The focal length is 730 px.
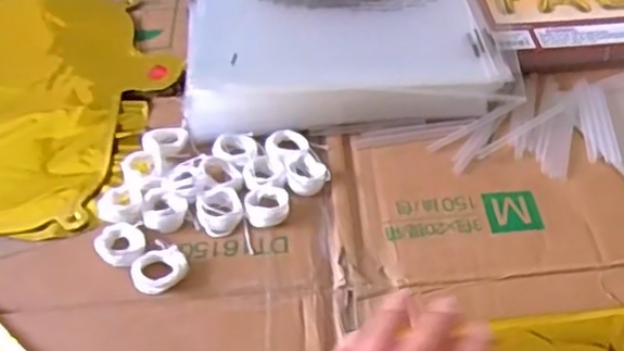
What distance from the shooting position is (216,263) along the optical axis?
1.441 feet

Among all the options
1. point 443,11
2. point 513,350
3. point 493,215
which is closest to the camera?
point 513,350

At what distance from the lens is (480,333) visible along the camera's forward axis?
12.64 inches

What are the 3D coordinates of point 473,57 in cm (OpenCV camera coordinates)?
(11.5, -8.5, 51.5)

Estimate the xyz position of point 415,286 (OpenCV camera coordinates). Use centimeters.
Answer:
(5.9, 6.3, 41.5)

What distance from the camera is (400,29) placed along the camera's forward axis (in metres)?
0.545

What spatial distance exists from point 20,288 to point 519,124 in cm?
33.3

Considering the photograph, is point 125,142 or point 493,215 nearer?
point 493,215

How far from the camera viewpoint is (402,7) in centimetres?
56.5

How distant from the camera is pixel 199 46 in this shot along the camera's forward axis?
0.549 meters

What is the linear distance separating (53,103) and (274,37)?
16.1 centimetres

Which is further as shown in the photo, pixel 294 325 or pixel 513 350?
pixel 294 325

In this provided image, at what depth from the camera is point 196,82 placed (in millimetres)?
507

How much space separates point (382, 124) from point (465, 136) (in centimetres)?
5.9

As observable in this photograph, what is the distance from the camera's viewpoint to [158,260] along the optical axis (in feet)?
1.427

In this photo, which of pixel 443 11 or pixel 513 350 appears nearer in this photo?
pixel 513 350

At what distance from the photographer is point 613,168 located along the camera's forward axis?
18.27 inches

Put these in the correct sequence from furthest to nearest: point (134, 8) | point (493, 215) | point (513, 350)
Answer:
point (134, 8)
point (493, 215)
point (513, 350)

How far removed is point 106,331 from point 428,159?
0.222 m

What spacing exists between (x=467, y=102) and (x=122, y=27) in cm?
28.7

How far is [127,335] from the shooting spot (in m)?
0.407

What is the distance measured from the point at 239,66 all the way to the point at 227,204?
0.357 ft

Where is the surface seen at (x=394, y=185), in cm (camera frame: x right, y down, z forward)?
(5.4, 0.6, 47.1)
